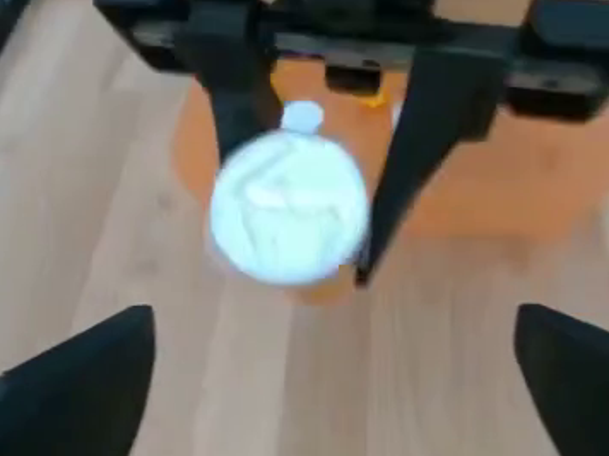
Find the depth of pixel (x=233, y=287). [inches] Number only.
13.7

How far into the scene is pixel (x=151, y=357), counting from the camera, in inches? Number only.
4.1

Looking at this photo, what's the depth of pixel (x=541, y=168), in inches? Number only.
14.6

